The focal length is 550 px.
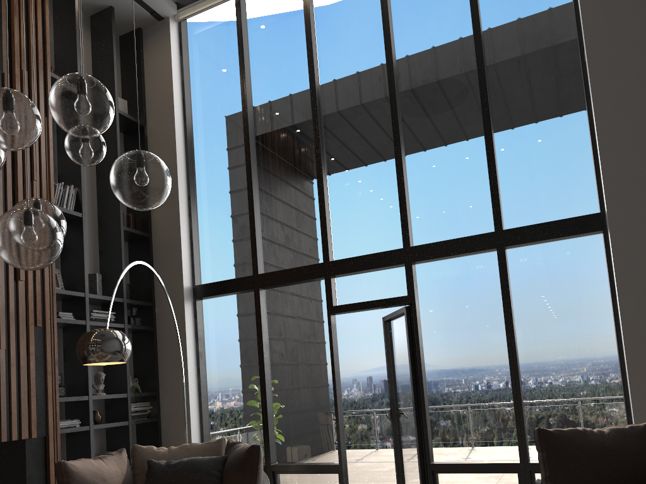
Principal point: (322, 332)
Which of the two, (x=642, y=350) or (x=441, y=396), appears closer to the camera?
(x=642, y=350)

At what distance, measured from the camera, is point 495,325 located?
502 cm

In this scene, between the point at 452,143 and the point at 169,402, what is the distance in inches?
160

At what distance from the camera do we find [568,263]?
4787 mm

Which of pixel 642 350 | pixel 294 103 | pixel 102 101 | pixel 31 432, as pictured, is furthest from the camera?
pixel 294 103

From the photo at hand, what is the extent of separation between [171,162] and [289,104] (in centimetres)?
152

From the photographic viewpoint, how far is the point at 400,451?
5.93 metres

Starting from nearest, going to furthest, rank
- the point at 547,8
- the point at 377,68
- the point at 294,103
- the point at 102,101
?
the point at 102,101 < the point at 547,8 < the point at 377,68 < the point at 294,103

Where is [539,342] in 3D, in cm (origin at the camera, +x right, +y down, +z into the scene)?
(190, 9, 485)

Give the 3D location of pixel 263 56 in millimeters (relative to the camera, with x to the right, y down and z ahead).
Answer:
(-677, -3131, 6272)

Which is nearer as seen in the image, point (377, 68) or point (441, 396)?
point (441, 396)

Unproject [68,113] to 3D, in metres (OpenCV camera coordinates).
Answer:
(-0.88, -0.76, 1.92)

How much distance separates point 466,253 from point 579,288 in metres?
1.01

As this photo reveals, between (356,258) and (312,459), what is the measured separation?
211cm

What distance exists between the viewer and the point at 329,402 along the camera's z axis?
568 cm

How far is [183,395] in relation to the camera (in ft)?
17.1

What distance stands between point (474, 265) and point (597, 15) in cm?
224

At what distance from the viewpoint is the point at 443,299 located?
523 cm

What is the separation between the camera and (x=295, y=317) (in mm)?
5909

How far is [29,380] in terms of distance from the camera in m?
4.68

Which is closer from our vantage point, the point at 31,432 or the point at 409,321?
the point at 31,432

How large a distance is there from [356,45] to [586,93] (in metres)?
2.39

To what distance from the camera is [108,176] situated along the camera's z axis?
20.2 ft
